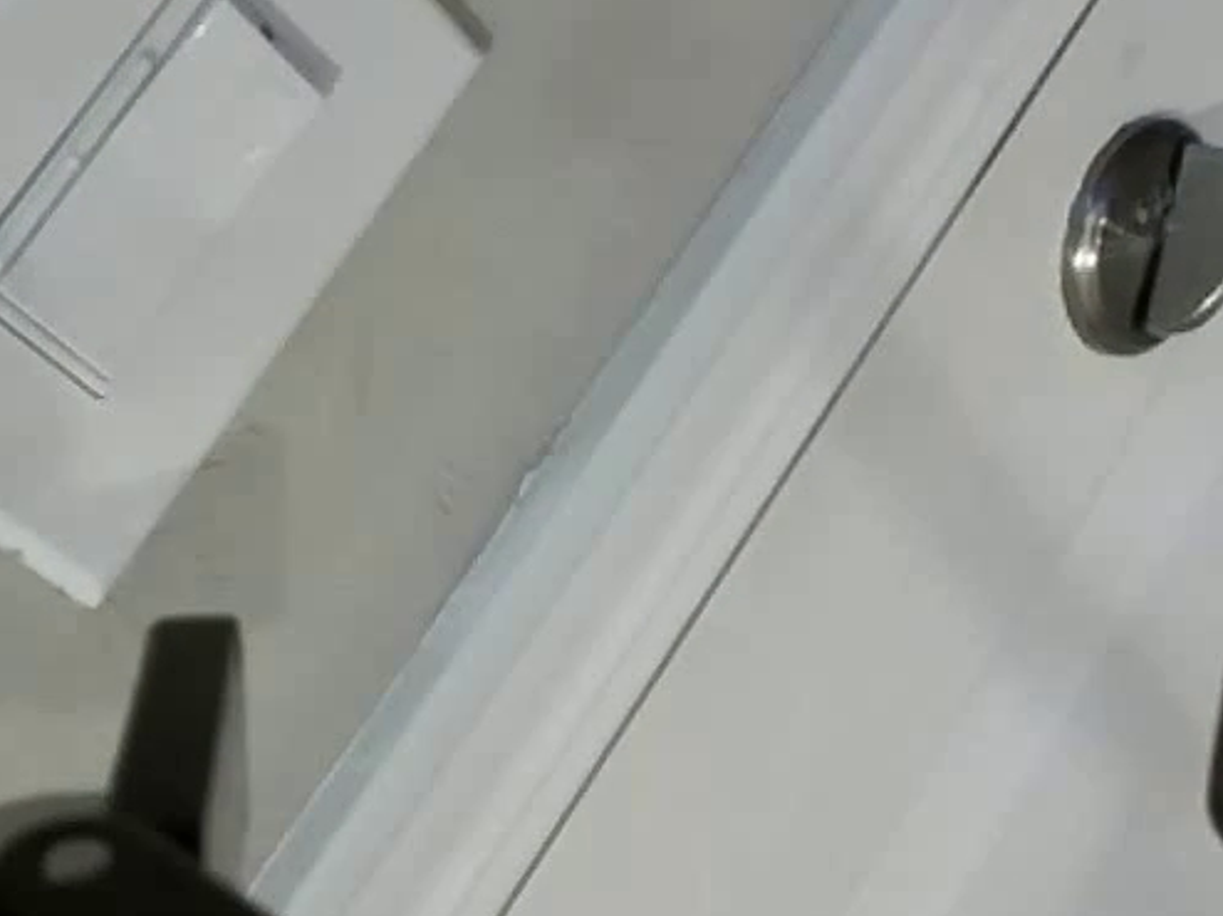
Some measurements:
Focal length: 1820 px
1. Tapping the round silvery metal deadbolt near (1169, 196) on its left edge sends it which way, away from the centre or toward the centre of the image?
Away from the centre
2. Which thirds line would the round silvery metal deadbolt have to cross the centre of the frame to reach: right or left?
Left
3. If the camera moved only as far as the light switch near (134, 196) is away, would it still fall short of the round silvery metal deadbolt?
Yes
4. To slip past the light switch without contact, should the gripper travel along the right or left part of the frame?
Right
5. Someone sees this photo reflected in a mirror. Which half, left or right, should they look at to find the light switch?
Right
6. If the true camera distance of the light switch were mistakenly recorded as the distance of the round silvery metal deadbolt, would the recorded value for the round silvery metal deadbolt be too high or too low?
Too low
